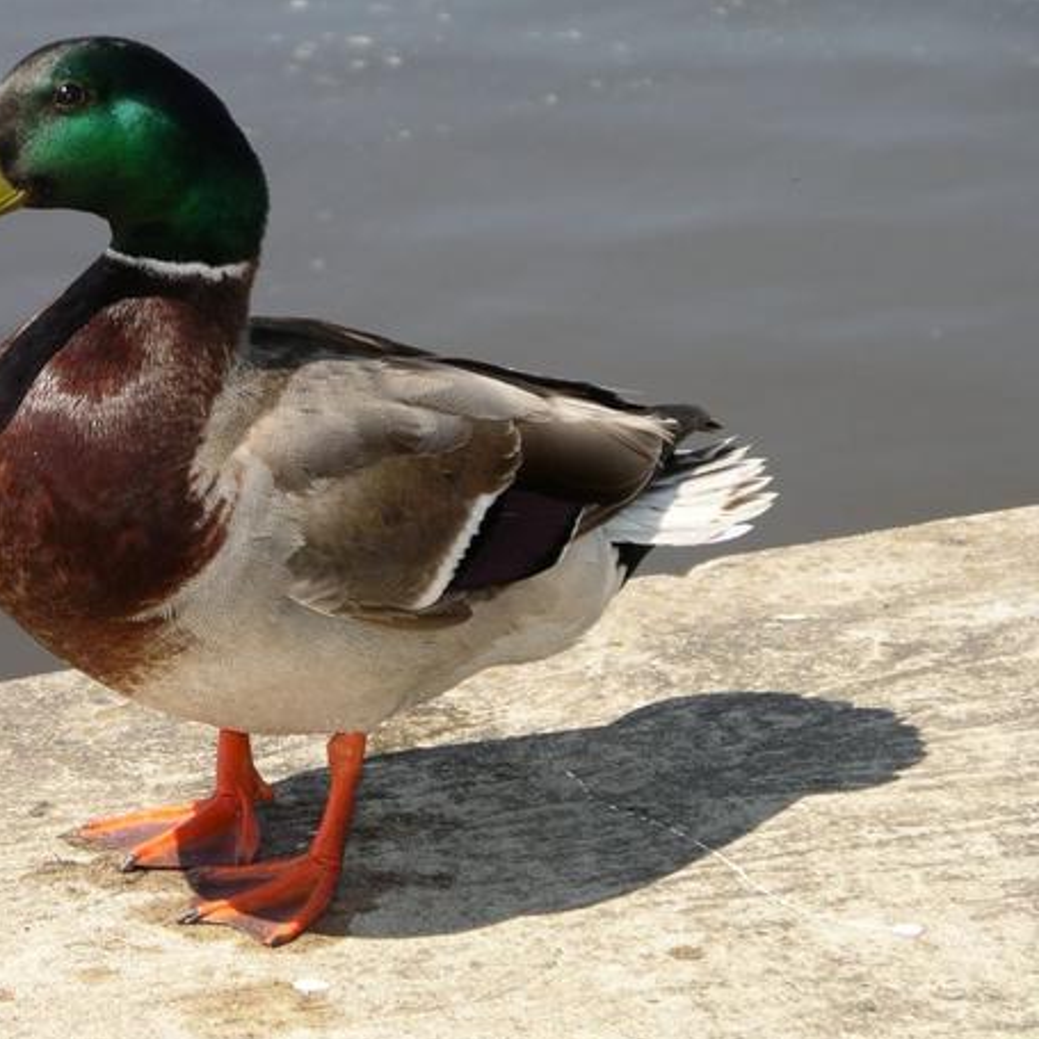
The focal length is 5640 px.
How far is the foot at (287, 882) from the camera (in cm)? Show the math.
Edges: (366, 738), (184, 921)
True span ≈ 8.6 cm
Apparent span = √((366 − 184)² + (921 − 738)²) = 258 px
Depth = focal length × true span ÷ apparent span = 5640 × 8.6 ÷ 258 = 188.0 cm
